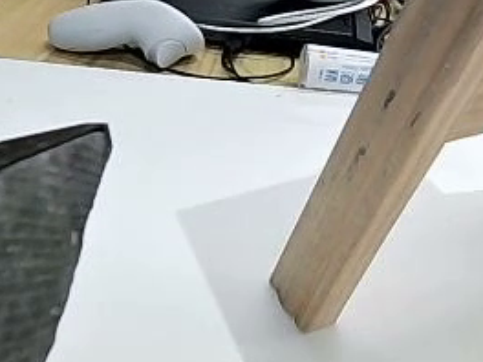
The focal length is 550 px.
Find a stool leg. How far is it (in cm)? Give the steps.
Location: (434, 66)
Edges: (386, 41), (474, 95)
Apparent span = √((474 − 386)² + (95 − 41)²) = 103 px
True span ≈ 3.7 cm
Distance = focal length × true span ÷ apparent span = 550 × 3.7 ÷ 103 = 19.8 cm
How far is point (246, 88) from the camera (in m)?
0.437
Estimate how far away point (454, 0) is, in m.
0.168
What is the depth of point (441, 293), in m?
0.273
